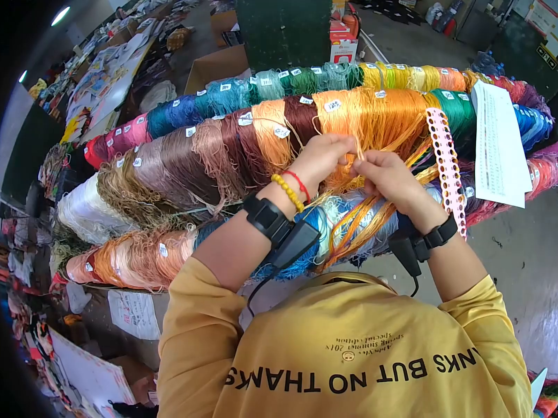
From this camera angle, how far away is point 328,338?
0.624ft

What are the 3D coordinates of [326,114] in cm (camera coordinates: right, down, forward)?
(7.2, -15.4, 31.8)

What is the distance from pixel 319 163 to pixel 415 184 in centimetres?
12.8

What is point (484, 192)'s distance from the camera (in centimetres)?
29.5

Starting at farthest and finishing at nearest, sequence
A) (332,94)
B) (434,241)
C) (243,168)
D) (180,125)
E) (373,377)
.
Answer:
(180,125), (243,168), (332,94), (434,241), (373,377)

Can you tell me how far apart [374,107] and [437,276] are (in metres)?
0.298

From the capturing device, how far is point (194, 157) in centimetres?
35.3

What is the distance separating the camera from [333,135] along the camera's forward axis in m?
0.298

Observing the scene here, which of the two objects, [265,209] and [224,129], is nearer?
[265,209]

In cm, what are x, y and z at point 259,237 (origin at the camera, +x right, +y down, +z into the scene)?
(-2.4, 3.4, 25.8)

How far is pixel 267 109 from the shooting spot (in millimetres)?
329

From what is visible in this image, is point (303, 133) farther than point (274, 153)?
No

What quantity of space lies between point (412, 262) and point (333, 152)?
18.5 centimetres

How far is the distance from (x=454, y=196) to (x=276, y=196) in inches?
13.03

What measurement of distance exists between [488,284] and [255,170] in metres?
0.435

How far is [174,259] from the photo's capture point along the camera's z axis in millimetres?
341

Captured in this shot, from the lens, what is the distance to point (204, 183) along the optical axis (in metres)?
0.416

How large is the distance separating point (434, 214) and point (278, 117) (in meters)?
0.272

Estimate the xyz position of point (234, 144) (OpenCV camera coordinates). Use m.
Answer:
(-0.078, -0.109, 0.353)

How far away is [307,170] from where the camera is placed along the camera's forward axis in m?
0.260

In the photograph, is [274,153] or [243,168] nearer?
[274,153]

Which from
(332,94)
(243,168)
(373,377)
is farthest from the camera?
(243,168)

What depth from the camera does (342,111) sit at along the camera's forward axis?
31.4 centimetres
